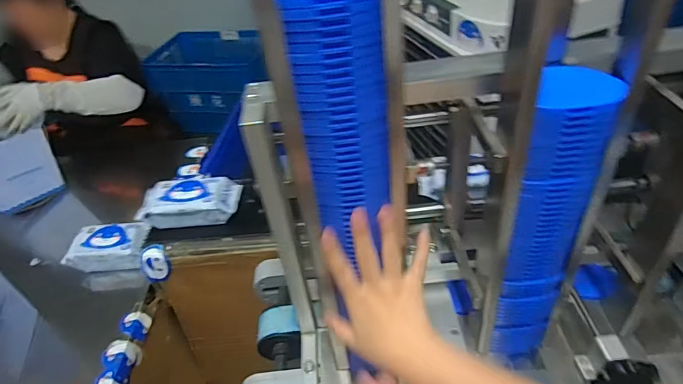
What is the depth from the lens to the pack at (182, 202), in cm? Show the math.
Edges: (138, 210), (240, 201)
Physical size parallel to the image plane ≈ 24.3 cm
Size in pixels = sqrt((240 - 138)^2 + (210 - 201)^2) = 102 px
Focal length ≈ 450 px
Distance from the camera = focal length * physical size / size in pixels = 450 * 24.3 / 102 = 107.2 cm
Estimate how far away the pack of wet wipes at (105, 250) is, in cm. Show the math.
Edges: (60, 263), (150, 227)
Physical size parallel to the image plane ≈ 24.5 cm
Size in pixels = sqrt((150 - 60)^2 + (263 - 227)^2) = 97 px
Distance from the camera = focal length * physical size / size in pixels = 450 * 24.5 / 97 = 113.7 cm
